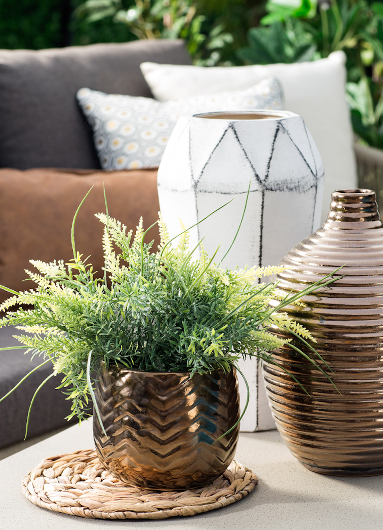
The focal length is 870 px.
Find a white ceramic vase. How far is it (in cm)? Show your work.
Location: (226, 176)
Endpoints: (237, 113), (263, 428)
Size in the image = √((263 - 237)² + (428 - 113)²) = 316 px
Actual size ≈ 33.6 cm
Depth = focal length · actual size / size in the image = 870 · 33.6 / 316 = 92.5 cm
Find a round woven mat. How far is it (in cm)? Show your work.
Location: (121, 499)
Endpoints: (23, 486), (252, 490)
Size in the image = √((252 - 23)² + (490 - 486)²) = 229 px
Actual size ≈ 21.3 cm
Depth = focal length · actual size / size in the image = 870 · 21.3 / 229 = 80.9 cm
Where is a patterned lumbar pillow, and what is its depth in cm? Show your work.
Location: (158, 120)
Endpoints: (94, 134), (281, 91)
Size in the image = √((281 - 94)² + (134 - 91)²) = 192 px
Actual size ≈ 38.4 cm
Depth = focal length · actual size / size in the image = 870 · 38.4 / 192 = 174.0 cm
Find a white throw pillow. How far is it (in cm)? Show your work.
Location: (299, 99)
Endpoints: (144, 62), (352, 131)
Size in the image = √((352 - 144)² + (131 - 62)²) = 219 px
Actual size ≈ 48.7 cm
Depth = focal length · actual size / size in the image = 870 · 48.7 / 219 = 193.5 cm
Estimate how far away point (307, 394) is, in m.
0.806
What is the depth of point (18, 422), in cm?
124.3
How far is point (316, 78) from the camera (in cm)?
195.1
